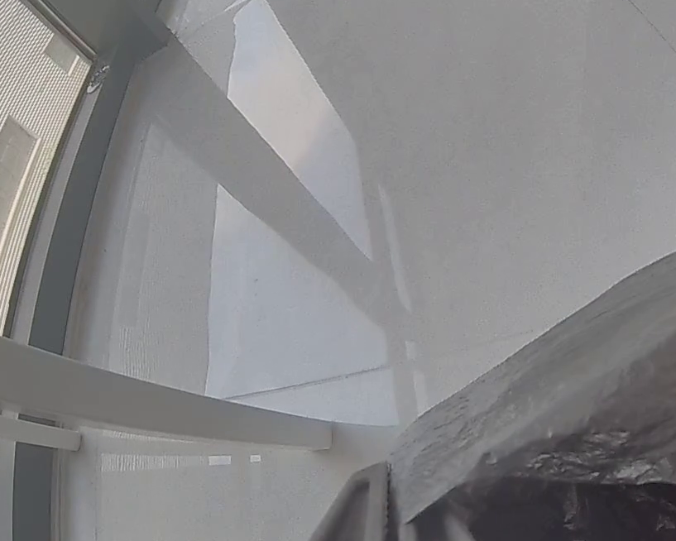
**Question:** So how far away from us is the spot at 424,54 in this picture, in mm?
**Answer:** Its depth is about 522 millimetres.

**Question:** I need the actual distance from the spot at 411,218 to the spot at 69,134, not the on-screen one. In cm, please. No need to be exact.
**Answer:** They're about 72 centimetres apart.

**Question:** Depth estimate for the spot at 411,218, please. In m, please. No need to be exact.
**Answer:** About 0.43 metres from the camera.

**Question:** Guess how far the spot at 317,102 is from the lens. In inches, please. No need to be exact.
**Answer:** That's 22 inches.

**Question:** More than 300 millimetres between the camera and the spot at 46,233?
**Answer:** yes

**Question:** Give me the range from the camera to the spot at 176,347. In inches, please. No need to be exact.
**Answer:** The depth is 20 inches.

